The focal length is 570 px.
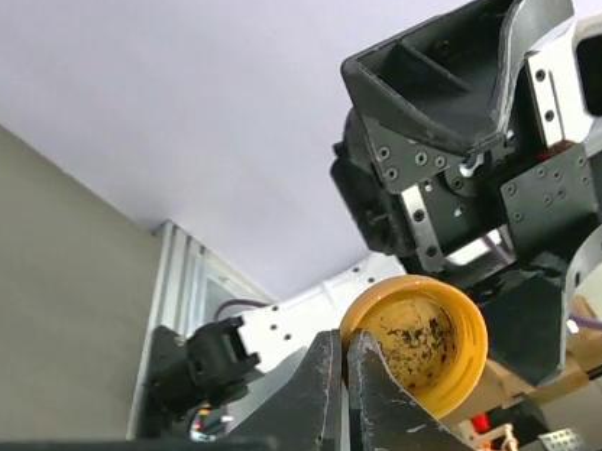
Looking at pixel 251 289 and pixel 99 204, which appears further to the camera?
pixel 251 289

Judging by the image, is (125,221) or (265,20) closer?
(265,20)

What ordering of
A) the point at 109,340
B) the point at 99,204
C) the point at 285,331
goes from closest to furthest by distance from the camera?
the point at 285,331 → the point at 109,340 → the point at 99,204

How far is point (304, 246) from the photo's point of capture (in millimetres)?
989

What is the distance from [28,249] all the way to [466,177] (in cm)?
56.4

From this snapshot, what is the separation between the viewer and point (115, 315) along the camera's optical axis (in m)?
0.721

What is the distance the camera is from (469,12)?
231mm

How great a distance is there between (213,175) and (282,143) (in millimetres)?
119

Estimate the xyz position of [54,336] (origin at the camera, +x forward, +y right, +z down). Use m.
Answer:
(0.629, -0.270, 0.122)

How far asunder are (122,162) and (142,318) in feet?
0.783

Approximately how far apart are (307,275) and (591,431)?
3855mm

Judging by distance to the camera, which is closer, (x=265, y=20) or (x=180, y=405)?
(x=180, y=405)

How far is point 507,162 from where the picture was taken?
0.277m

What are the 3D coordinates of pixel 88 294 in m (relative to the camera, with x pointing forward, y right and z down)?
(0.706, -0.259, 0.085)

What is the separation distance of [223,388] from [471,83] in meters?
0.500

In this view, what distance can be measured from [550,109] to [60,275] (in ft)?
1.950

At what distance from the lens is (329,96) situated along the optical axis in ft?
2.620

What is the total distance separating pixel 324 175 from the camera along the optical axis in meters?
0.890

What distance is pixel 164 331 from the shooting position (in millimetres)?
767

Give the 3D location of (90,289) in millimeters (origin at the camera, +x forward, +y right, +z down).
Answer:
(713, -260, 81)

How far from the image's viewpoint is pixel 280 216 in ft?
3.080

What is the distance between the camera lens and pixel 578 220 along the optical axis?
0.918 ft

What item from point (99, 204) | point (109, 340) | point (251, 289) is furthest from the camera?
point (251, 289)
